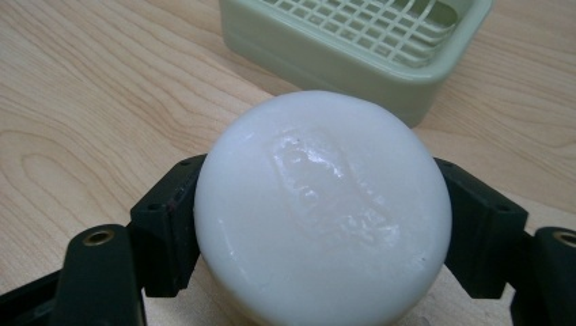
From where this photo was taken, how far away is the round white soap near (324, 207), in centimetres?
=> Approx. 6.7 centimetres
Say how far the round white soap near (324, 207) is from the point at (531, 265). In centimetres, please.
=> Approx. 4.5 centimetres
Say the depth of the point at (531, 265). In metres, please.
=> Approx. 0.062 metres
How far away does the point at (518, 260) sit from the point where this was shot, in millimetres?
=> Approx. 67 millimetres
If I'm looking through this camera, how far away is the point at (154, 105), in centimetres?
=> Approx. 14.9 centimetres
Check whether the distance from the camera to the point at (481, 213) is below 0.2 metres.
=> Yep
